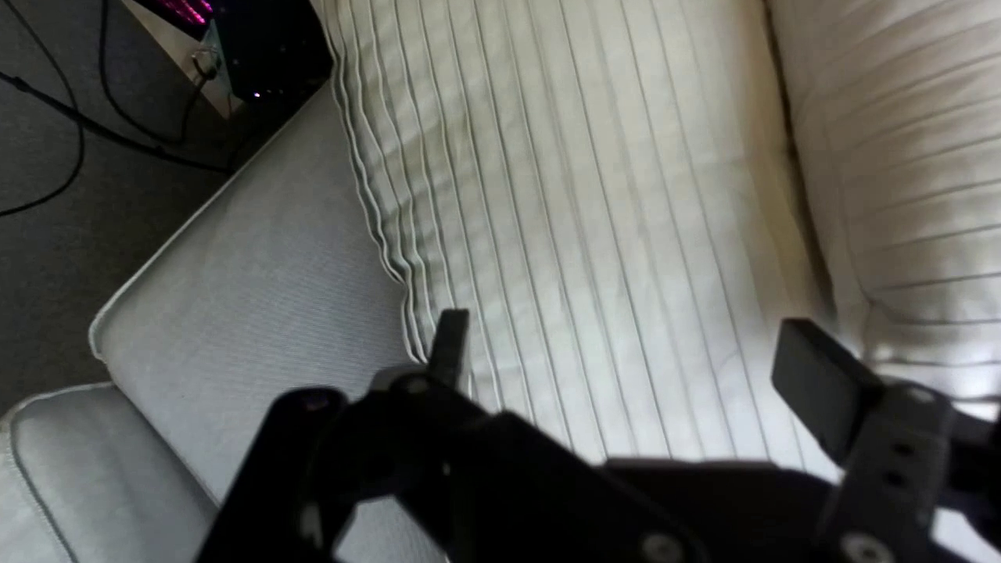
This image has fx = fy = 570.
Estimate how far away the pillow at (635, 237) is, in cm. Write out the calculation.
Real span ~ 20.6 cm
Opposite edges: (374, 237), (805, 237)
Span in the image = 805 - 374 = 431 px
Distance from the camera = focal length * real span / span in the image = 570 * 20.6 / 431 = 27.2 cm
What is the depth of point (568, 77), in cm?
26.0
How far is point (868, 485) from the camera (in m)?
0.081
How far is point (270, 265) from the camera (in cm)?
43.6
